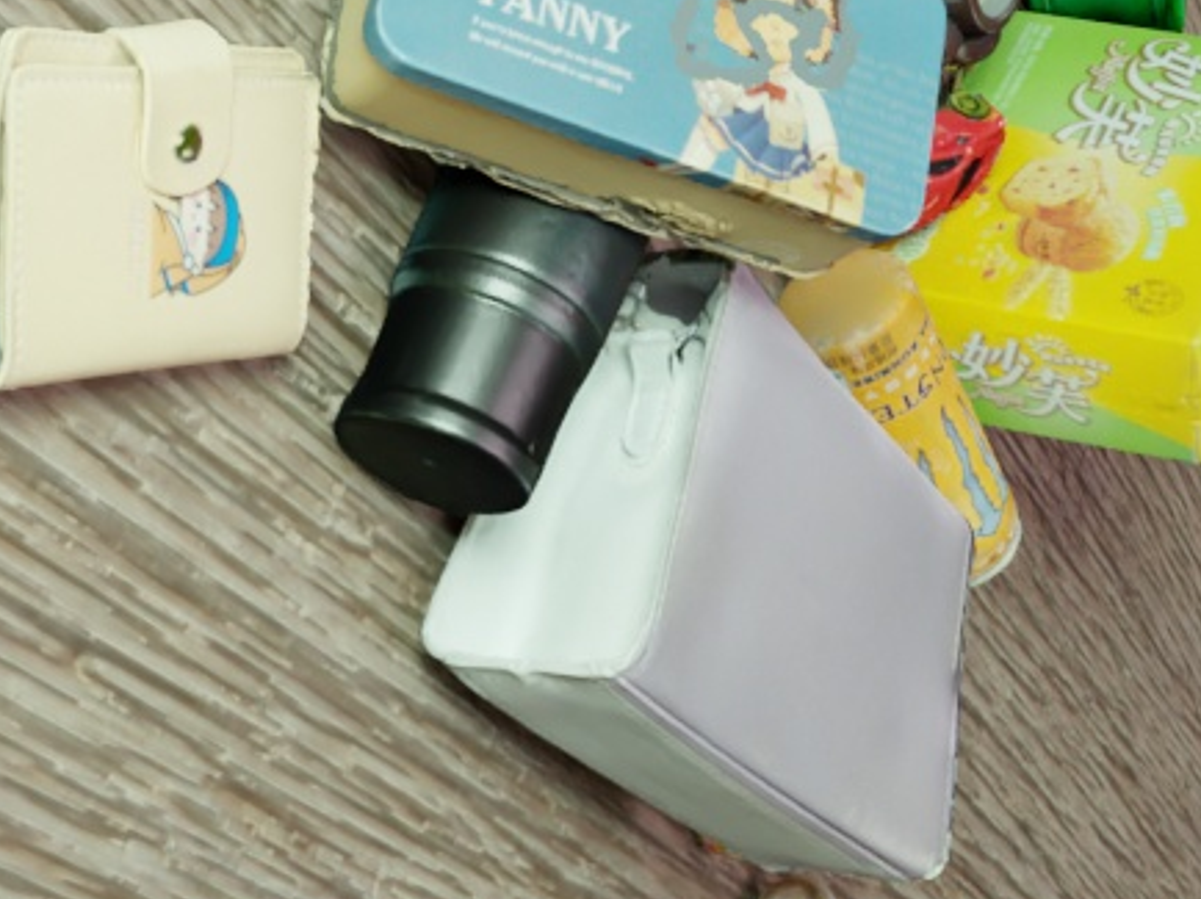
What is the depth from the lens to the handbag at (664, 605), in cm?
83.2
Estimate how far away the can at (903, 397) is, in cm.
101.0
